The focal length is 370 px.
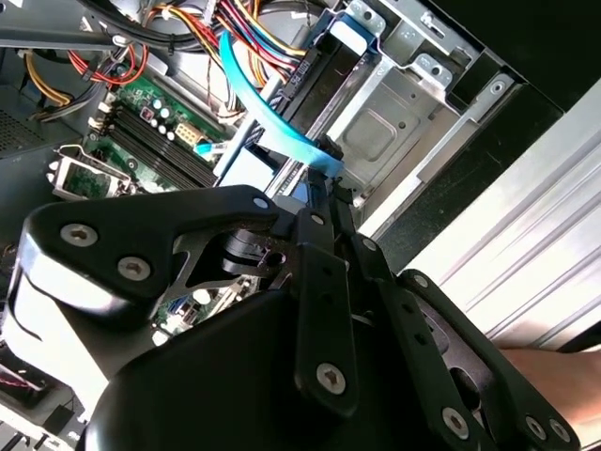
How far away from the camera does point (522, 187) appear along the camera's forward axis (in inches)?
12.65

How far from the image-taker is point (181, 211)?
0.091 m

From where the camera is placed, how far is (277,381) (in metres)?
0.067

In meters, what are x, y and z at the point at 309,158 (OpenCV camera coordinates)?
(0.004, -0.028, 0.160)

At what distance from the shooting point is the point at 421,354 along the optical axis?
0.079 meters

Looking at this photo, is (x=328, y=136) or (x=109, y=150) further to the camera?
(x=109, y=150)

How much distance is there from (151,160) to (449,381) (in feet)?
1.118

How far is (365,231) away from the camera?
18.0 cm

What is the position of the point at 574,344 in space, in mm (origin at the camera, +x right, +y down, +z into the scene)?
(278, 122, 371)

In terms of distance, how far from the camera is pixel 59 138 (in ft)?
1.158

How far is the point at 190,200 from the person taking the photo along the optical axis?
0.316ft

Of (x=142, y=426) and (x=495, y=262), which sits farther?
(x=495, y=262)

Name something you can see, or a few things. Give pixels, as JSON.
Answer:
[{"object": "light blue flat data cable", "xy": [272, 117]}]

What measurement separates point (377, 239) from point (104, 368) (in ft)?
0.437

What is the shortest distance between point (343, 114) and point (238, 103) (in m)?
0.170

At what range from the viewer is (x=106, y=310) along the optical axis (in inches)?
2.61

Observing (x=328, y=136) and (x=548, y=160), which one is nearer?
(x=328, y=136)

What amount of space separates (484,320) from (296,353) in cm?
37.5
